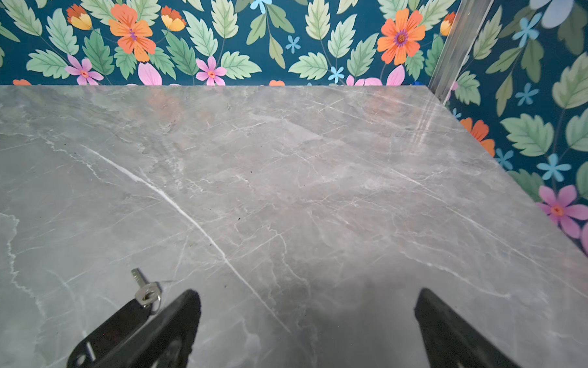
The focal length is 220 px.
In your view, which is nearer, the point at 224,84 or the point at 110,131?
the point at 110,131

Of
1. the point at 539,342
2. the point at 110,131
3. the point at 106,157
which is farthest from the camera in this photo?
the point at 110,131

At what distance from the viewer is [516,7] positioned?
292 millimetres

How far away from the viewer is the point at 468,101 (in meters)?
0.390

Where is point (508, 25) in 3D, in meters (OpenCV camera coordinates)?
(0.330, -0.228, 0.306)

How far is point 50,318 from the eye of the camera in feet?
0.557

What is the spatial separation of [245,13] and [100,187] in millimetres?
334

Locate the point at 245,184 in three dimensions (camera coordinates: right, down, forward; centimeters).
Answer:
(-5.3, 0.0, 25.0)

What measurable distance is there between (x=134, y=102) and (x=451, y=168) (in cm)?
49.1

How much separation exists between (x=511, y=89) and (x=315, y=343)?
0.424m

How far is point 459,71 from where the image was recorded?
40.1 centimetres

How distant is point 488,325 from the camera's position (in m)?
0.153

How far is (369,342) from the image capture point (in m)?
0.150

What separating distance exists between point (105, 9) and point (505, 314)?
0.642 m

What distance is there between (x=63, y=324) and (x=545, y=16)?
22.90 inches

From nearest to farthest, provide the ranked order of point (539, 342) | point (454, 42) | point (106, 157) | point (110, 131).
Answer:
point (539, 342), point (106, 157), point (110, 131), point (454, 42)

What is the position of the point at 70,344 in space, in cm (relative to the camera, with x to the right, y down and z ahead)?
(-14.8, 9.9, 15.9)

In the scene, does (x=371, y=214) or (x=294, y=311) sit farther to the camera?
(x=371, y=214)

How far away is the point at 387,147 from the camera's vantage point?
11.40 inches

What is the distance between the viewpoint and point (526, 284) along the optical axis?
0.556ft

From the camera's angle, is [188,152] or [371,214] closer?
[371,214]

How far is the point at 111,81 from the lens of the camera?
0.459 meters

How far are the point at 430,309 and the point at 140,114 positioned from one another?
0.425 metres
